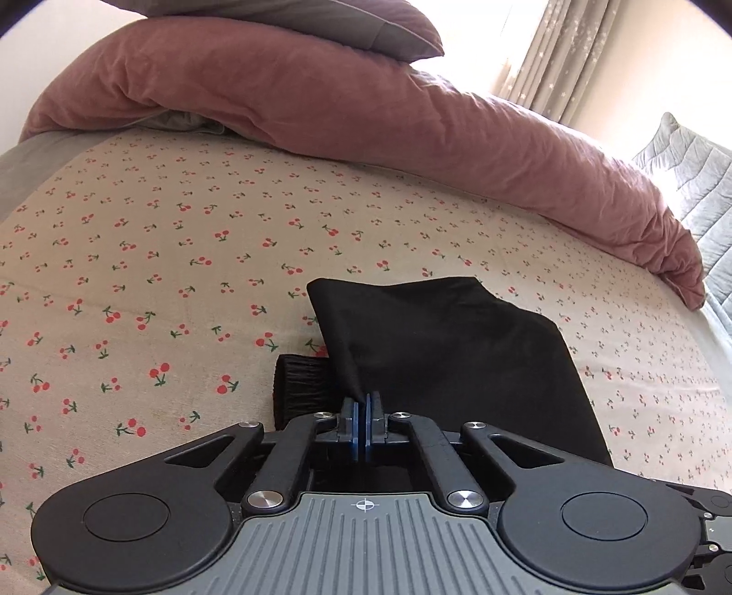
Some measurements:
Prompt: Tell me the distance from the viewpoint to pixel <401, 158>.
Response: Its depth is about 44.6 centimeters.

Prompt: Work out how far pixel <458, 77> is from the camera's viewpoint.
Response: It's about 179.5 centimeters away.

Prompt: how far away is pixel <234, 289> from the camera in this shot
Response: It's roughly 24.1 centimeters from the lens.

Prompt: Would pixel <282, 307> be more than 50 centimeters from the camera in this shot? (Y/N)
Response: N.

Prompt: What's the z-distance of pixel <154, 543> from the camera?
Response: Its depth is about 4.0 centimeters.

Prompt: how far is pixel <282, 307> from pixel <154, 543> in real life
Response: About 20.9 centimeters, straight-line.

